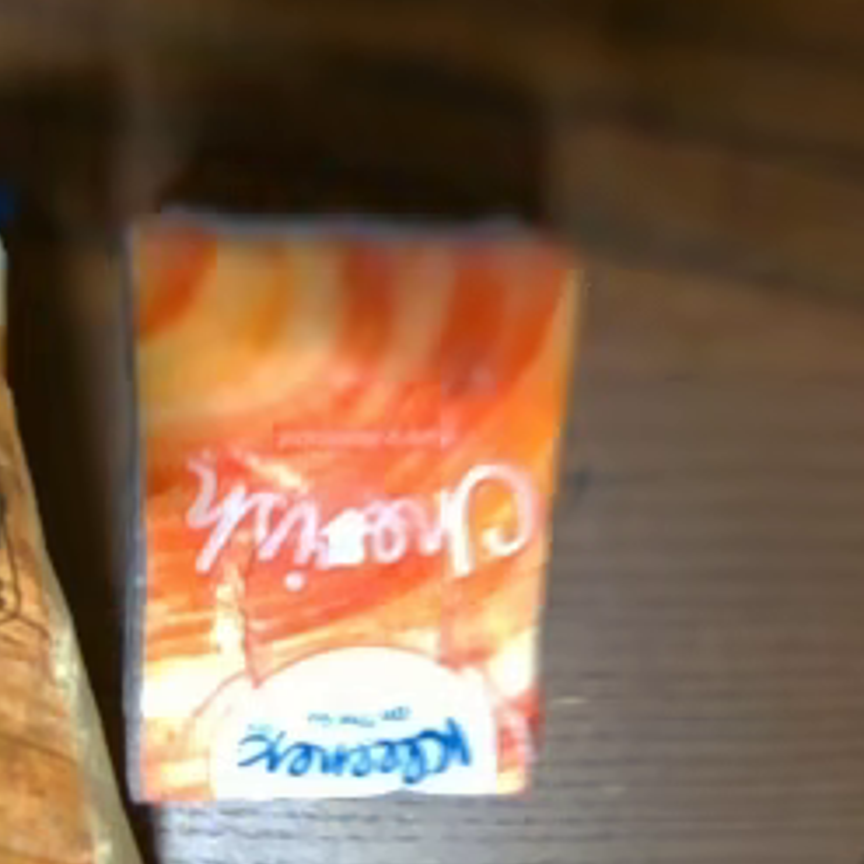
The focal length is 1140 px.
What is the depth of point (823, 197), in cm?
15.5
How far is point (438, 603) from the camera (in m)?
0.139
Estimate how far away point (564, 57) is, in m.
0.147
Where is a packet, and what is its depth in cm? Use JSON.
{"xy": [351, 348], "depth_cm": 12.8}
